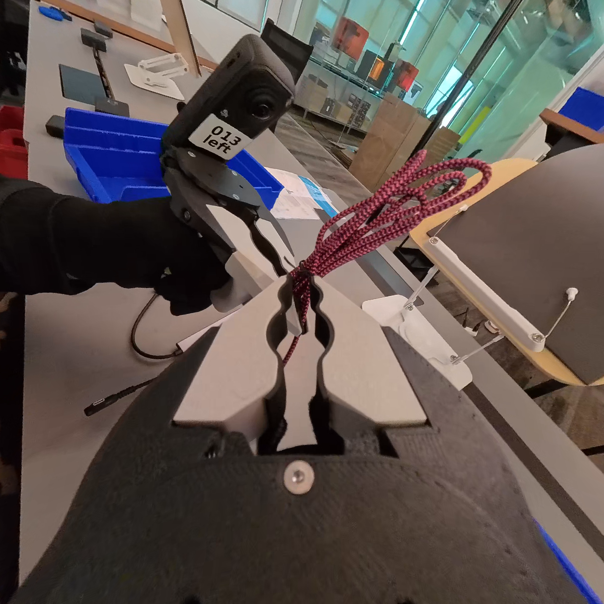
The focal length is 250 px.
Estimate how far from the lens point column 100, row 341 is. Round it. Tell me briefly.
It's roughly 29 centimetres from the lens.
Give me the depth of point column 323, row 106. Round it. Tell me briefly.
Maybe 471 centimetres.
What's the straight distance from point column 323, row 106 over to point column 57, row 463? Round it. Tell me briefly.
Estimated: 590 centimetres.
how far away is point column 24, row 71 from point column 366, row 52
Round it. Tell me briefly.
Roughly 492 centimetres in a straight line.
Judging from the image, how far is point column 100, row 341 from point column 573, row 124? Round it. Tell me briefly.
Estimated: 186 centimetres.
Quick one: depth of point column 573, row 124? Round it. Tell me briefly.
Estimated at 112 centimetres.
